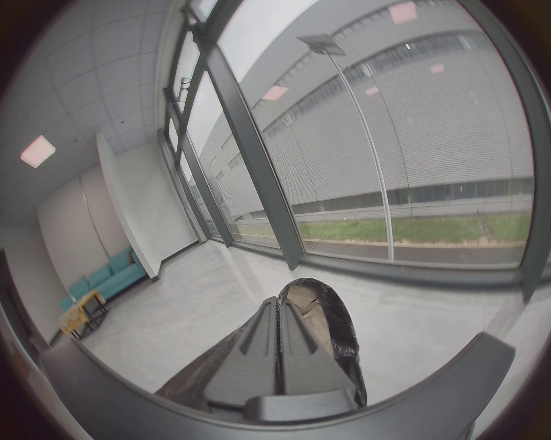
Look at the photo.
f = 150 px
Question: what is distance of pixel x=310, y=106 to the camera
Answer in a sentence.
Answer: From the lens, pixel x=310, y=106 is about 61.0 cm away.

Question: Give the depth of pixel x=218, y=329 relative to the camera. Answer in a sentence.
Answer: The range from the camera to pixel x=218, y=329 is 79.5 cm.

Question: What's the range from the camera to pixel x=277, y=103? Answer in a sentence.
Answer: Looking through the camera, pixel x=277, y=103 is about 72.2 cm away.

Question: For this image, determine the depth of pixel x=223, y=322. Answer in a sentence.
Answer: In this image, the depth of pixel x=223, y=322 is roughly 84.8 cm.

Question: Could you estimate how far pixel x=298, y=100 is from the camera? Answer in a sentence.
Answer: The depth at pixel x=298, y=100 is 63.5 cm.

